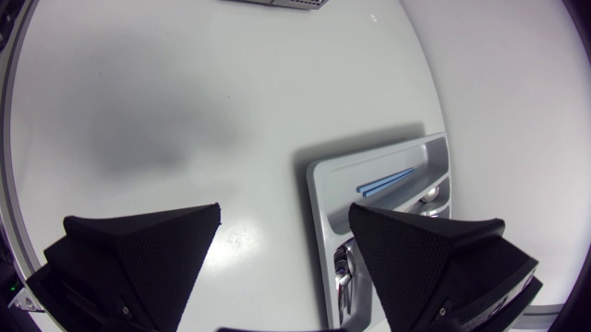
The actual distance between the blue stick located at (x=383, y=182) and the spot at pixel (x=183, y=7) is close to 35.8 centimetres.
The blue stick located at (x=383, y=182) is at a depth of 29.7 centimetres.
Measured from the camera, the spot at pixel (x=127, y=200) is 14.0 centimetres away.
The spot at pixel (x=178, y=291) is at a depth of 6.0 centimetres.
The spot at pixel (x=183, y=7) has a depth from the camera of 16.9 centimetres.
